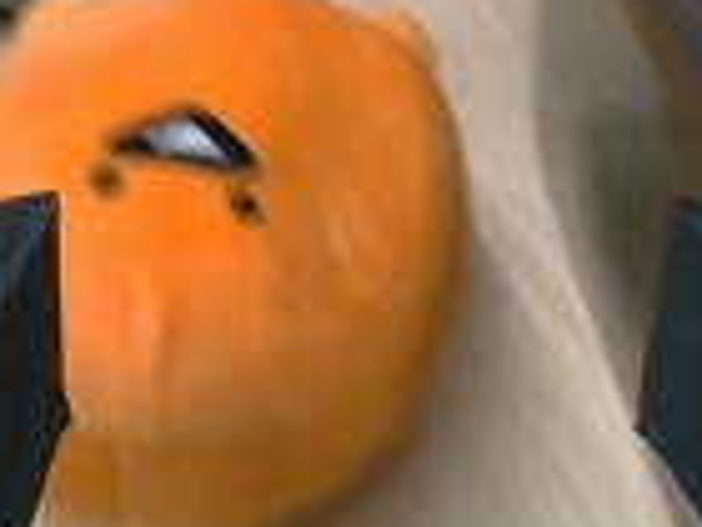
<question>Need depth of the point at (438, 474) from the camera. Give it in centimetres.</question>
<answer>around 27.3 cm</answer>
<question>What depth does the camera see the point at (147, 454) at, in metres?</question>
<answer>around 0.196 m</answer>
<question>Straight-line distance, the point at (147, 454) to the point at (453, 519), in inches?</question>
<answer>around 3.7 in</answer>
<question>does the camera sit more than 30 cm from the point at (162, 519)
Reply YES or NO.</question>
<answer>NO</answer>
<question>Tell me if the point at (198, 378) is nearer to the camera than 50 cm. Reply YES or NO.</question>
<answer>YES</answer>
